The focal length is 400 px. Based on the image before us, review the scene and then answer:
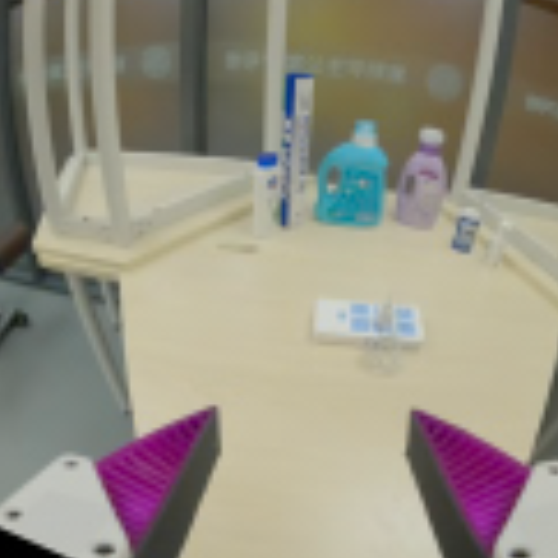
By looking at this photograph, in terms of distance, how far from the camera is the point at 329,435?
0.565 metres

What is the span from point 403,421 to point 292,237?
1.858 feet

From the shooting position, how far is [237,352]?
69.7 centimetres

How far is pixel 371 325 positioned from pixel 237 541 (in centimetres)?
44.4

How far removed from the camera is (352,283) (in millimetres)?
866

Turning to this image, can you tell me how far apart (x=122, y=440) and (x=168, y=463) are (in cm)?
140.8

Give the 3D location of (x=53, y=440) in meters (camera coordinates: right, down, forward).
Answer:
(-0.864, 0.609, 1.250)

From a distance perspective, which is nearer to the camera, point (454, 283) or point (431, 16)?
point (454, 283)

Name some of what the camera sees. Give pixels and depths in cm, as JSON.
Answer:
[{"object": "blue bottle", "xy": [352, 182], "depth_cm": 99.5}, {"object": "pink bottle", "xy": [421, 177], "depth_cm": 98.7}, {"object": "pale beige table", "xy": [265, 394], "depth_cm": 62.7}]

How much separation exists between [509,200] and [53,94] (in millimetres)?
1797

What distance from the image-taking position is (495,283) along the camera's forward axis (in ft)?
2.874

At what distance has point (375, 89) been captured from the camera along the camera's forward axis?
1180 millimetres

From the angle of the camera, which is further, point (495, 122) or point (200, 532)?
point (495, 122)

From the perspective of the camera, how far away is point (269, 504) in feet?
1.561

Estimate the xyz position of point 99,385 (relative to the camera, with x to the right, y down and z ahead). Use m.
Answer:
(-0.738, 0.432, 1.487)

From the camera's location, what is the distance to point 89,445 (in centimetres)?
127.0

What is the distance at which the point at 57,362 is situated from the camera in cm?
154.7

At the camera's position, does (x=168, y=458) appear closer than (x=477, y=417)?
Yes
